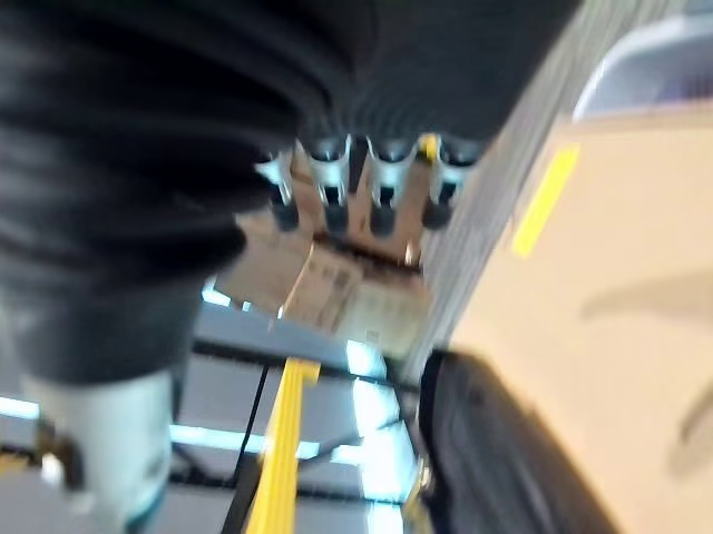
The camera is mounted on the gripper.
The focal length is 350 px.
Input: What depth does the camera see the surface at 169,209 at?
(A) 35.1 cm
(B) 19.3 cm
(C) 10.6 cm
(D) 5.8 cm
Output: (D) 5.8 cm
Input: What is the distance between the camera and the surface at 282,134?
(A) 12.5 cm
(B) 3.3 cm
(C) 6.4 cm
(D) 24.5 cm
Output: (C) 6.4 cm
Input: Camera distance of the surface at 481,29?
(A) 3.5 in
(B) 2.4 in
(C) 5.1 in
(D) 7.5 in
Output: (B) 2.4 in
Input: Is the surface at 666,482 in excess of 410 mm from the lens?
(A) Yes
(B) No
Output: (B) No
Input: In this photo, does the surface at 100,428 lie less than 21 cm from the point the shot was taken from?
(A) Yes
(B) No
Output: (A) Yes
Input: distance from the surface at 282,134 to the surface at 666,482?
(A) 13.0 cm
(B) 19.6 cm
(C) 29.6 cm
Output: (C) 29.6 cm
